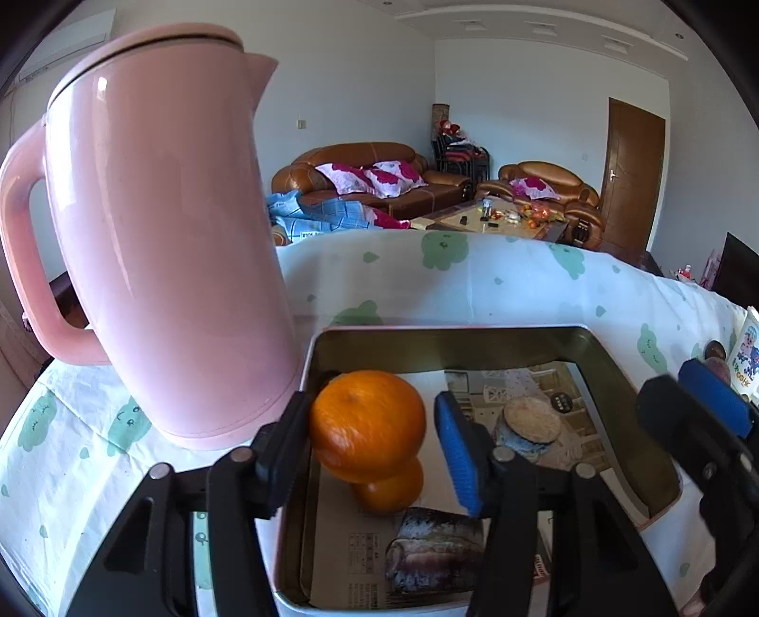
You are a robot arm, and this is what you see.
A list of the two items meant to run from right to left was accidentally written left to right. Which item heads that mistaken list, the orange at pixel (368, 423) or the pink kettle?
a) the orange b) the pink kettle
b
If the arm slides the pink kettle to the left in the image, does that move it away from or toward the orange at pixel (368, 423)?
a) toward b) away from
b
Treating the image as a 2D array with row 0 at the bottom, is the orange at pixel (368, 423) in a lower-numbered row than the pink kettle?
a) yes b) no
a
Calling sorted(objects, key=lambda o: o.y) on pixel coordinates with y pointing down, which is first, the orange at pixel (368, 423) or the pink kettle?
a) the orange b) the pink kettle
b
